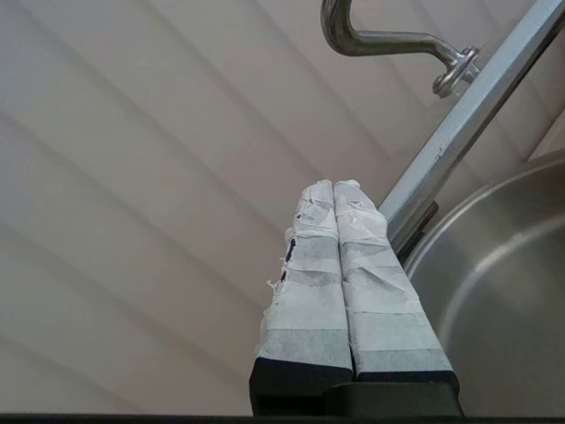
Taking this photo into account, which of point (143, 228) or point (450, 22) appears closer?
point (143, 228)

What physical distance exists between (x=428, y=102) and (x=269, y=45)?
21.4 centimetres

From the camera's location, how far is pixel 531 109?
1.680ft

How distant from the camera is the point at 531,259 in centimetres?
39.5

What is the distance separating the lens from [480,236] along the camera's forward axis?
0.410 meters

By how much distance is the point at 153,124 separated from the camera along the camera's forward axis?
0.341 metres

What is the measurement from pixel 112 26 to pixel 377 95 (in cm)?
26.7

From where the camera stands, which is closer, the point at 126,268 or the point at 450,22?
the point at 126,268

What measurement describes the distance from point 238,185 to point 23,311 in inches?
8.39

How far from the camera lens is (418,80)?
446 mm

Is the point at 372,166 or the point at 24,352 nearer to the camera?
the point at 24,352

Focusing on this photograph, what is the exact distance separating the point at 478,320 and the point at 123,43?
0.431 metres

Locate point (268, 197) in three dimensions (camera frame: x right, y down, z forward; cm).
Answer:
(-1.4, -1.5, 40.4)

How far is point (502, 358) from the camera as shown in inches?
14.67

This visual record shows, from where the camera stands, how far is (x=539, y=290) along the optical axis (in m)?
0.381

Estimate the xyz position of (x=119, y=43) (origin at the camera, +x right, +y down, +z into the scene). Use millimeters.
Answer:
(-132, -137, 319)

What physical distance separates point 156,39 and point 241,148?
0.117 metres

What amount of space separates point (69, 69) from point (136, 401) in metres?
0.309

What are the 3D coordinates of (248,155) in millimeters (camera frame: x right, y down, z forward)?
(-33, -55, 383)

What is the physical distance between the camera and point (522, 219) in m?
0.397

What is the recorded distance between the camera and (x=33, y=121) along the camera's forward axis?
30.9cm
